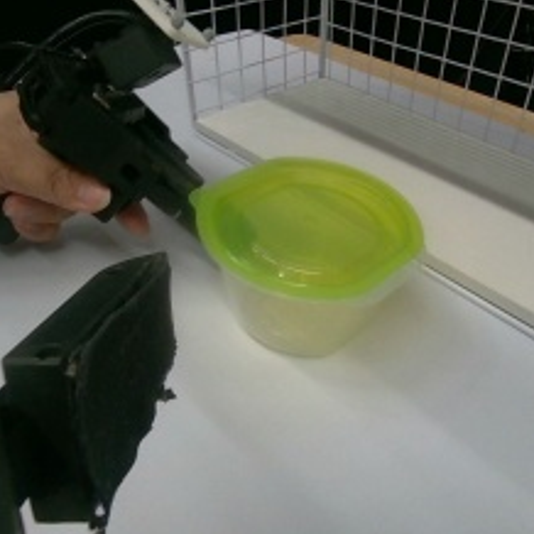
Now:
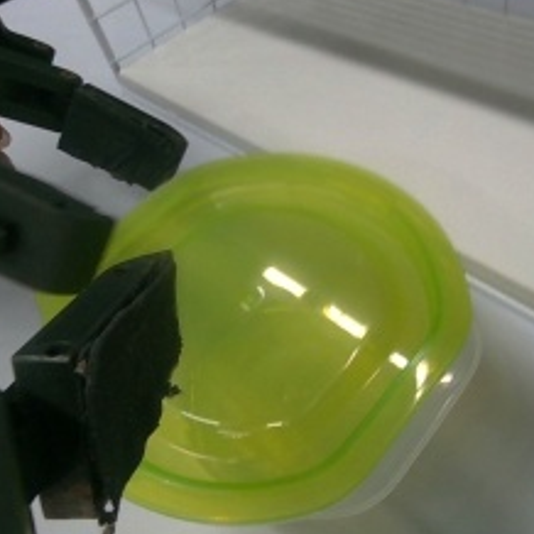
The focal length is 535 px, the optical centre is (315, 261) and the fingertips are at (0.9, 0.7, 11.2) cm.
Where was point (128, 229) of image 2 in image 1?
[217, 189]
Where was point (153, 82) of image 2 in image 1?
[217, 128]
